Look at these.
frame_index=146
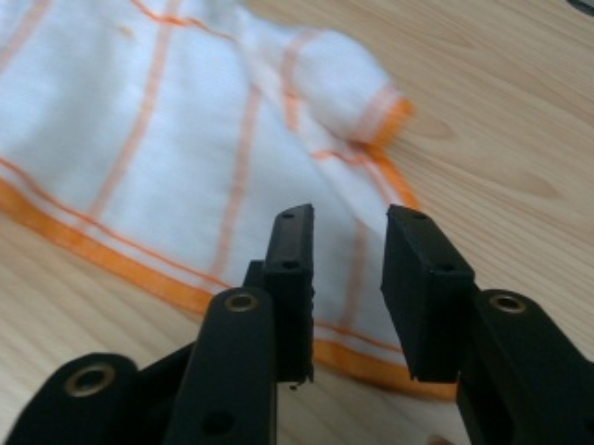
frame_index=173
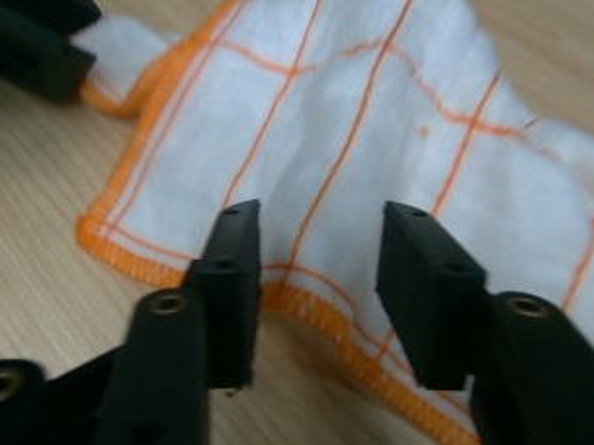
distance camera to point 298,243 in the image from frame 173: 0.118 meters
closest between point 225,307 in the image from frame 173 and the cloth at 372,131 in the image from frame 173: point 225,307 in the image from frame 173
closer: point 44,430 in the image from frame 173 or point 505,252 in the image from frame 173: point 44,430 in the image from frame 173
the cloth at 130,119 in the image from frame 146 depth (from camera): 0.160 meters
